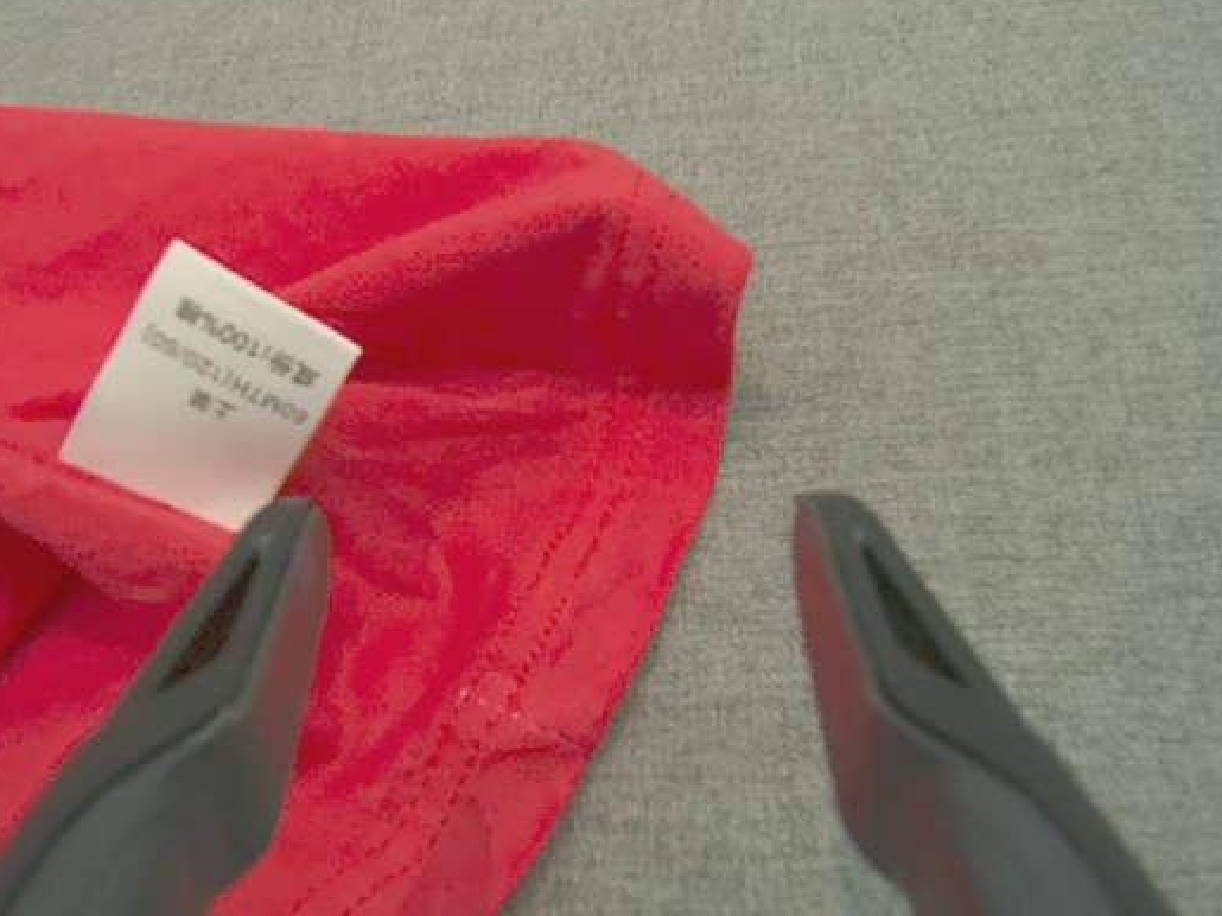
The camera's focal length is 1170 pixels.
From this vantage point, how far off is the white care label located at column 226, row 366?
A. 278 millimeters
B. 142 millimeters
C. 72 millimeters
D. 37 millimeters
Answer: B
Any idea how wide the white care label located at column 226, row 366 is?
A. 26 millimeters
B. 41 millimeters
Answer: A
